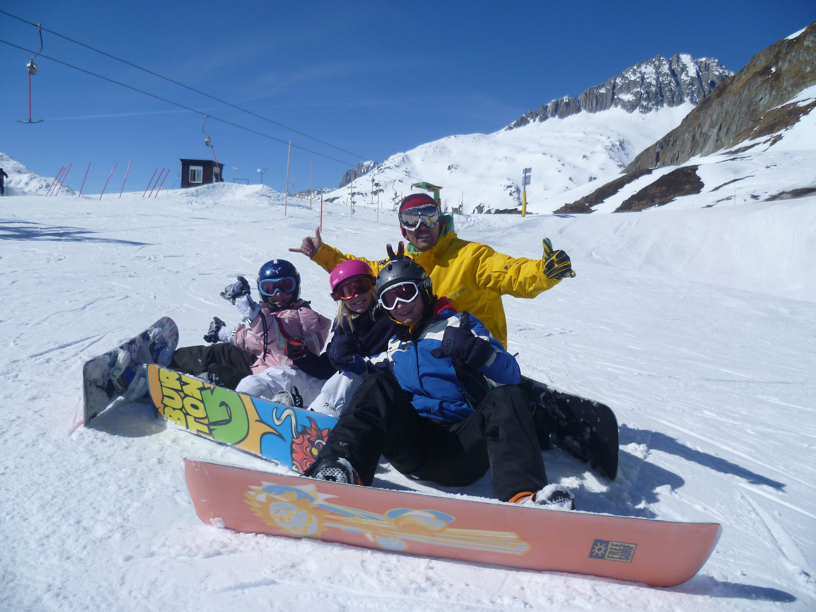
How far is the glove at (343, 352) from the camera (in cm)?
236.0
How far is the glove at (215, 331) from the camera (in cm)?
308.0
